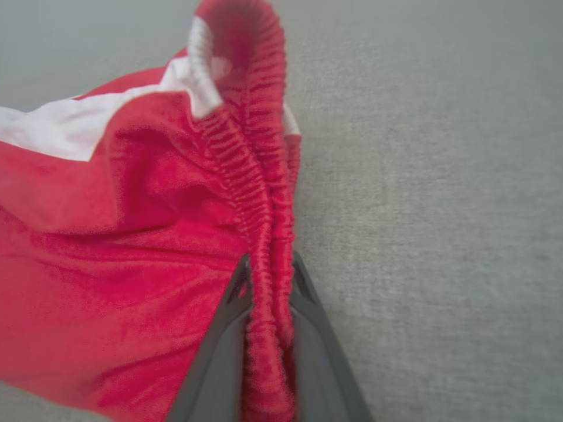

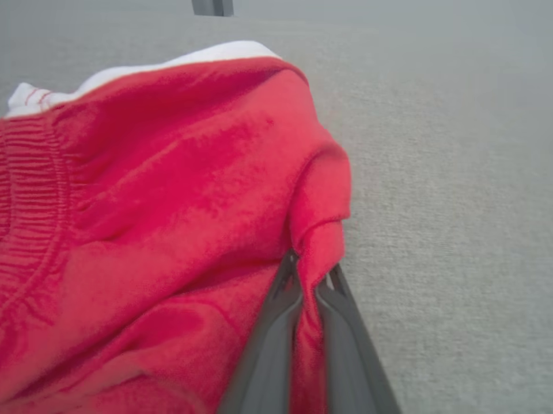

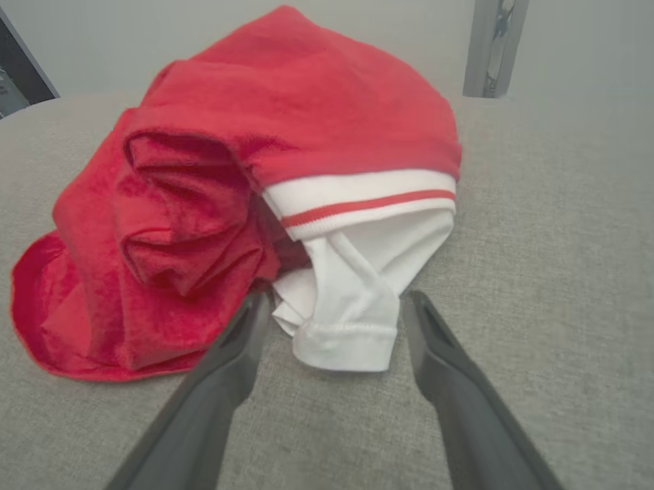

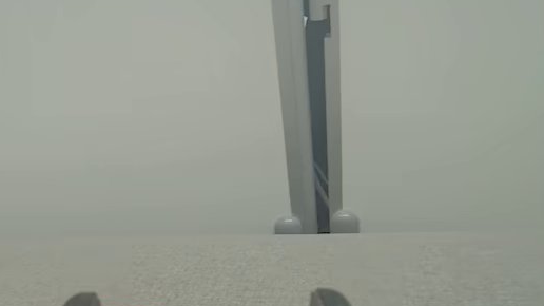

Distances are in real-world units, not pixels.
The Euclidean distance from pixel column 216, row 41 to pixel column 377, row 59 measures 19.0 cm.
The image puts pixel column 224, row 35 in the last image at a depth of 64.7 cm.
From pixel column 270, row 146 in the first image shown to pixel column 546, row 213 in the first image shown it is 8.5 cm.
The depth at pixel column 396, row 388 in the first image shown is 7.4 cm.
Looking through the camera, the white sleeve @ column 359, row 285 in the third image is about 11.6 cm away.
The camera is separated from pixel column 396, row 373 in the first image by 7.6 cm.
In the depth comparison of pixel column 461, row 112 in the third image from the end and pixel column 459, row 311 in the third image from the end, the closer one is pixel column 459, row 311 in the third image from the end.
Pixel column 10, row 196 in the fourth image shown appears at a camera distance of 75.5 cm.
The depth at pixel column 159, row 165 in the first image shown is 10.1 cm.
